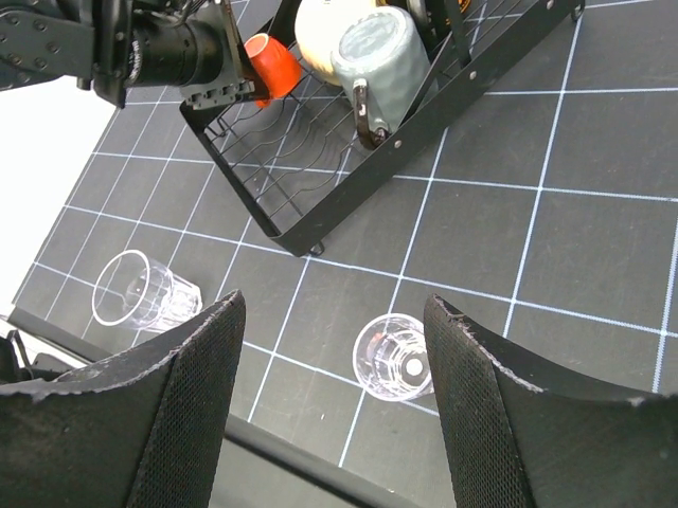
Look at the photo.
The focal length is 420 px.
is the claw on the left of the rack at 292,159?
no
Robot gripper question: is the red-orange cup within 73 centimeters of the fingertips in a straight line?
yes
Vertical direction only, in the image: which way is the red-orange cup from the rack at 292,159, up or down?
up
